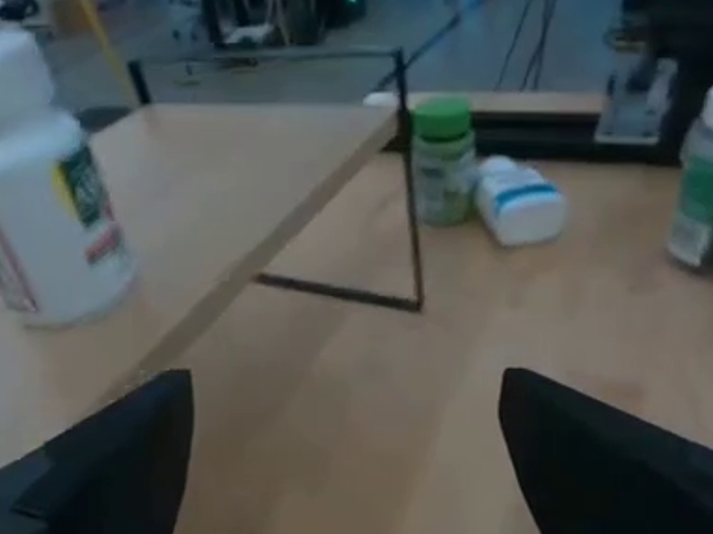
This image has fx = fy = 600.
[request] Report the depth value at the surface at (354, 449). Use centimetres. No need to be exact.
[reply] 33 cm.
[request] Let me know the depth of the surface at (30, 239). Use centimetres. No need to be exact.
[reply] 19 cm.
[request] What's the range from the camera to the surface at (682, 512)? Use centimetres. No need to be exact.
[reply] 7 cm.
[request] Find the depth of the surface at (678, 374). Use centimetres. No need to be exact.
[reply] 36 cm.
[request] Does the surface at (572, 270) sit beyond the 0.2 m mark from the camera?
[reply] Yes.
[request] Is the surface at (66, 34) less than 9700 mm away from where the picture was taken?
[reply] Yes.
